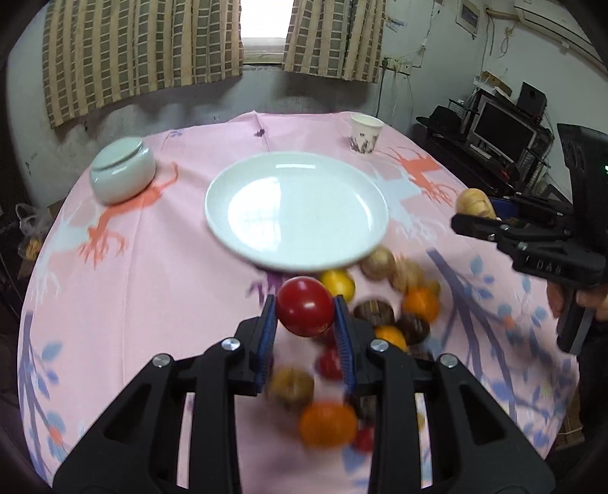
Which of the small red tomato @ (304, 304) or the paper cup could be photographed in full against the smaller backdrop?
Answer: the small red tomato
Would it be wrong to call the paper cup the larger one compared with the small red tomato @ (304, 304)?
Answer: no
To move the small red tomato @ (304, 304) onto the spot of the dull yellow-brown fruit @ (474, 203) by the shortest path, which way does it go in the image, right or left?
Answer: right
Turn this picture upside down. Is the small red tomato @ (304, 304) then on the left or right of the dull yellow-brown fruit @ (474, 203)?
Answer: right
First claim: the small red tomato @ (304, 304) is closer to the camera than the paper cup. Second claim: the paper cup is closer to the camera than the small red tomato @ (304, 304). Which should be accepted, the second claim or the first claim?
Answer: the first claim
